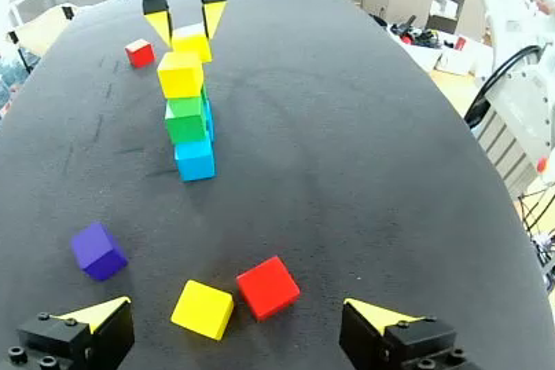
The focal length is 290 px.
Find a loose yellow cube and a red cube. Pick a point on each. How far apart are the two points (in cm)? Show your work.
Loose yellow cube: pixel (202, 310), depth ≈ 17.2 cm
Red cube: pixel (265, 286), depth ≈ 17.8 cm
Difference across the image ≈ 4.2 cm
Depth difference = 17.8 - 17.2 = 0.6 cm
Distance = sqrt(difference across the image^2 + depth difference^2) = sqrt(4.2^2 + 0.6^2) = 4.2 cm
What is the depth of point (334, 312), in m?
0.189
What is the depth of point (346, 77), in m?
0.334
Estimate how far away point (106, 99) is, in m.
0.342
